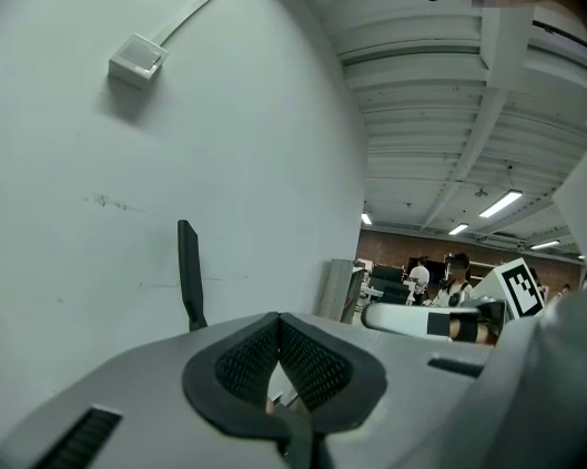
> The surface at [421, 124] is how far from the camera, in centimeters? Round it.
149 cm
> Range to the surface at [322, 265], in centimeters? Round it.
103 cm
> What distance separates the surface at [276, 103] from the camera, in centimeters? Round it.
50 cm
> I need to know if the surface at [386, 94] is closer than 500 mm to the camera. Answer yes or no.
no
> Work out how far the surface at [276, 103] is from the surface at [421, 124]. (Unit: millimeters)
1989 mm
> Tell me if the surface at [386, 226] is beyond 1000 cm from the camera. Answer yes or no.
no
